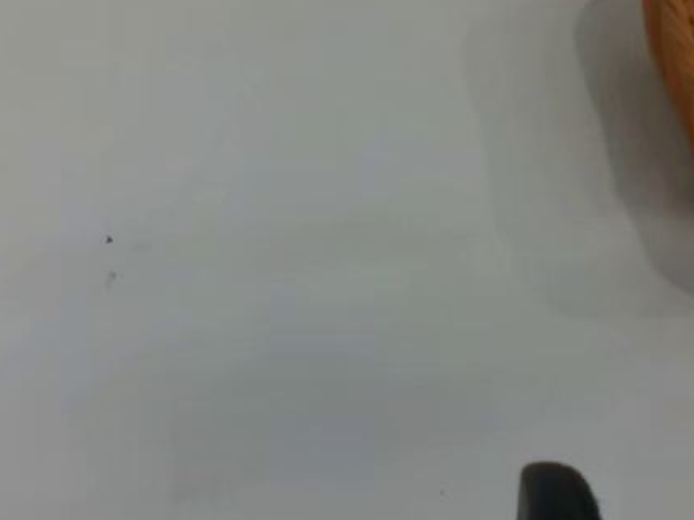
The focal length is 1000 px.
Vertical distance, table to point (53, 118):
0.0 cm.
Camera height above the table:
41.9 cm.
